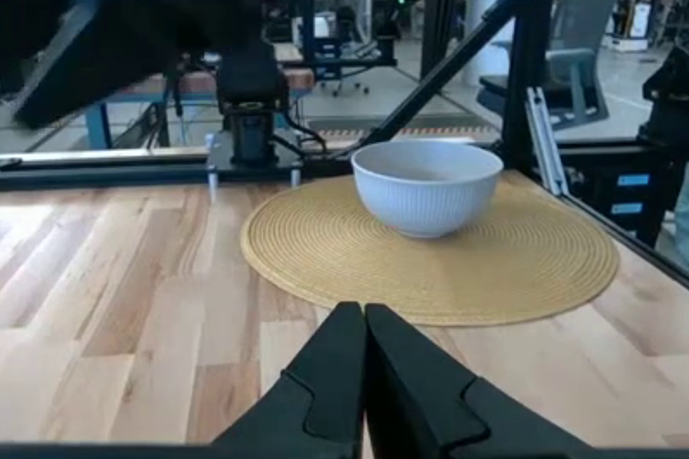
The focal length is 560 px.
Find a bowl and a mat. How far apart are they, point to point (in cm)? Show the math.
Bowl: pixel (428, 186), depth ≈ 51.4 cm
Mat: pixel (540, 269), depth ≈ 51.3 cm
Offset across the image ≈ 12.9 cm
Depth offset = 51.4 - 51.3 = 0.1 cm
Straight-line distance = √(offset across the image² + depth offset²) = √(12.9² + 0.1²) = 12.9 cm
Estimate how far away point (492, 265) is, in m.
0.522
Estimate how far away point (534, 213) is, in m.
0.639
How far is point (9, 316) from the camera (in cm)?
45.7
